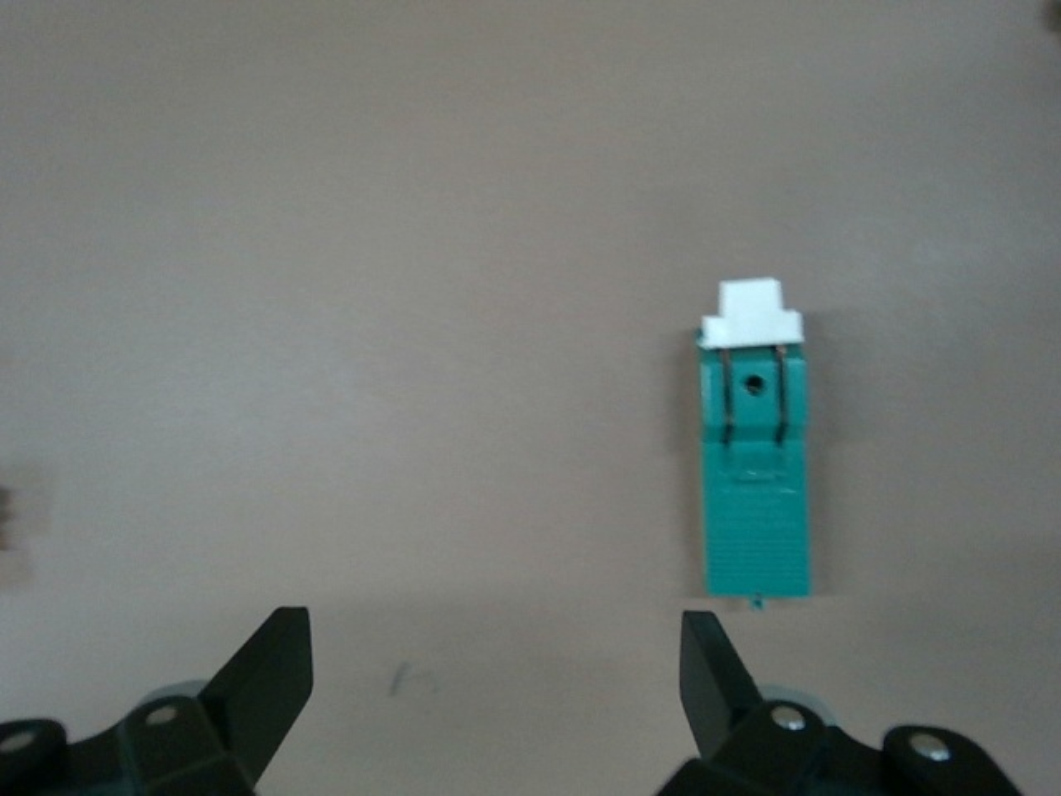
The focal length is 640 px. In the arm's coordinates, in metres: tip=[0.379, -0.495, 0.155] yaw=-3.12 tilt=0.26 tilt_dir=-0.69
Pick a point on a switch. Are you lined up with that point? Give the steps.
Switch: at (758, 456)
Going straight down, the gripper lands at: (581, 554)
Gap right in the picture ≈ 0.083 m
Gap up in the picture ≈ 0.047 m
Picture right, in the arm's axes = (cos(yaw), sin(yaw)) = (cos(-3.12), sin(-3.12)) = (-1.000, -0.022)
Picture up, in the arm's axes = (-sin(yaw), cos(yaw)) = (0.022, -1.000)
Move = gap right · picture right + gap up · picture up = 0.083 · (-1.000, -0.022) + 0.047 · (0.022, -1.000) = (-0.082, -0.049) m
Target = tip + move = (0.379, -0.495) + (-0.082, -0.049) = (0.297, -0.544) m
Distance to move = √((-0.082)² + (-0.049)²) = 0.096 m
Lined up (within 0.02 m)? 0.096 ≥ 0.02, so no
